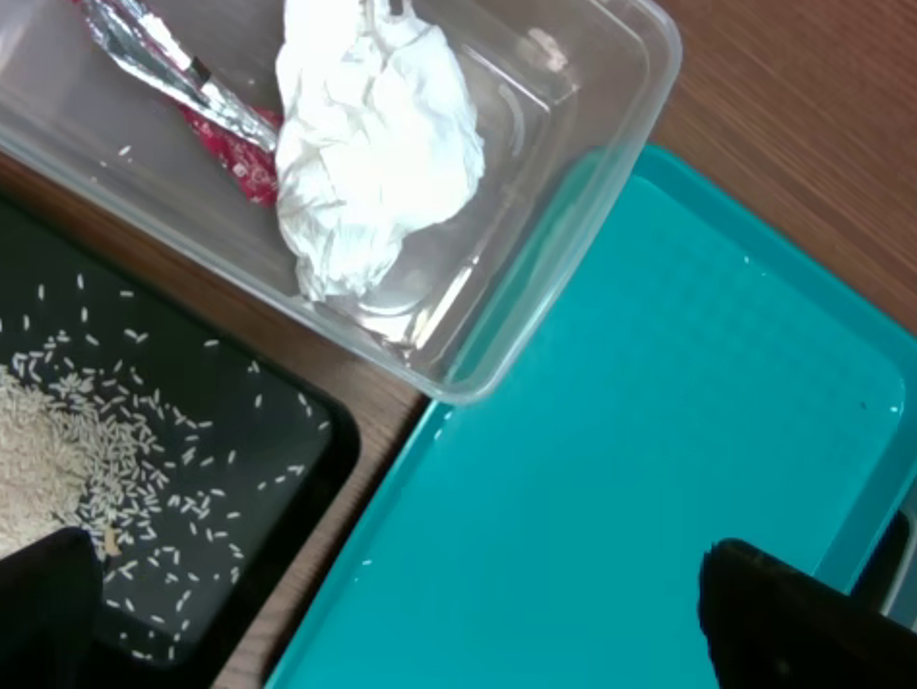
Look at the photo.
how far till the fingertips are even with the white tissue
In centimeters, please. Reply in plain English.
Approximately 23 cm.
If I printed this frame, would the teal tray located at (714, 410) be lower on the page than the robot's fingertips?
No.
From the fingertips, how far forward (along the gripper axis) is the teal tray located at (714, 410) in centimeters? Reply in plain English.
About 26 cm along the axis.
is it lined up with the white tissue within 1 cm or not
no
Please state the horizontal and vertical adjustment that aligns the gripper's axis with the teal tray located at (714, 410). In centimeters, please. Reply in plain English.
It's 19 cm right and 14 cm down.
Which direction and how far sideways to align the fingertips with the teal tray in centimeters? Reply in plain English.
Roughly 19 cm right.
